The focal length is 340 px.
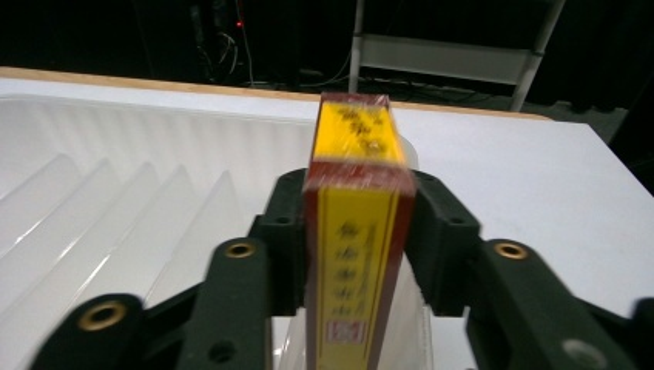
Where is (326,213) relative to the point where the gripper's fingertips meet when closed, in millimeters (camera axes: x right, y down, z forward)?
(-9, 0, -34)

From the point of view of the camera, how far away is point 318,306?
94mm

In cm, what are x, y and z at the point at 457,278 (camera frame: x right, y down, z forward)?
(3.0, 2.2, 7.7)

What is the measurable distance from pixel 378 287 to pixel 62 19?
151.6 centimetres

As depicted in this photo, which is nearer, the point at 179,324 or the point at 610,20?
the point at 179,324

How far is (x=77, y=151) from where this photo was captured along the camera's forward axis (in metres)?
0.196

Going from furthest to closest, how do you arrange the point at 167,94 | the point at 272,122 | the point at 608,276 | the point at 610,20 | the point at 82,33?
the point at 610,20, the point at 82,33, the point at 167,94, the point at 608,276, the point at 272,122

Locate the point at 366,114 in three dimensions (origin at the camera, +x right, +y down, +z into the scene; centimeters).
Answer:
(1.3, -2.2, 10.7)

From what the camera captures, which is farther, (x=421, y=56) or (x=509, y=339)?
(x=421, y=56)

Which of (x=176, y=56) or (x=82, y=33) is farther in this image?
(x=176, y=56)

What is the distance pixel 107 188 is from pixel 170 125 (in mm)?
54

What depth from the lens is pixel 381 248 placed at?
84 millimetres

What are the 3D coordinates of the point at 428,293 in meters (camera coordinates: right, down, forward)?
(0.025, 0.027, 0.081)

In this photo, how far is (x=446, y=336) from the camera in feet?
0.590

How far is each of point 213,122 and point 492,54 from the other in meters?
1.711

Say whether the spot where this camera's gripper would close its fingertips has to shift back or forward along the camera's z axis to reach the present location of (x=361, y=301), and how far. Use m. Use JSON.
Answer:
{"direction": "back", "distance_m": 0.018}

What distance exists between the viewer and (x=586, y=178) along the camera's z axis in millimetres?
288

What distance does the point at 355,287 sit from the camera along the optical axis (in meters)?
0.091

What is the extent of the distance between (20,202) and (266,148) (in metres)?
0.130

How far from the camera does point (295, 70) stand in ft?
5.301

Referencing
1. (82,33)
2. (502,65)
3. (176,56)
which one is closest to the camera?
(82,33)

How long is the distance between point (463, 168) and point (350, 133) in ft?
0.756

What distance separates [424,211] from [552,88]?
7.967 feet

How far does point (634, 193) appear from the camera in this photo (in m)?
0.275

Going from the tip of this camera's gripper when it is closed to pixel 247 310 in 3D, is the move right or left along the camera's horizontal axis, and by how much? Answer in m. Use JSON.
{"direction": "left", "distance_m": 0.022}

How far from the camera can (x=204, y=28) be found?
5.264ft

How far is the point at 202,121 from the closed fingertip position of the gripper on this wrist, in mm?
105
